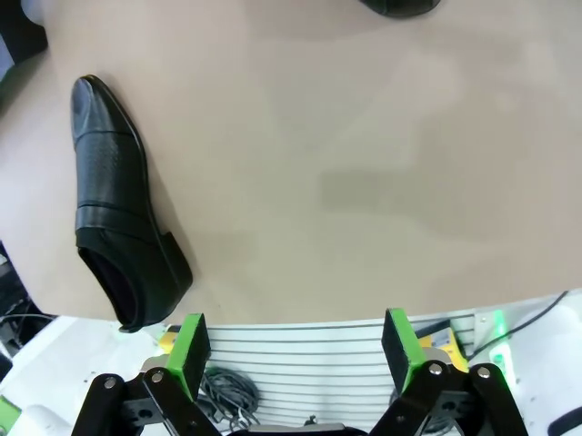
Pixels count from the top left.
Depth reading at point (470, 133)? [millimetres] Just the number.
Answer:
218
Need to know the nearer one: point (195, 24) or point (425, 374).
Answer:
point (425, 374)
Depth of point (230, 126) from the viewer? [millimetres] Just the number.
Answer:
277
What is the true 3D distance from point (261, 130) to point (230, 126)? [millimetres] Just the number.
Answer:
29
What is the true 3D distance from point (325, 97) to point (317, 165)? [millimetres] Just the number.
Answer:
56
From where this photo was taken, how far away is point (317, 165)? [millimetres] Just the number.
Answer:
268
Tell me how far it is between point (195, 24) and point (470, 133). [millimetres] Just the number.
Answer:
245
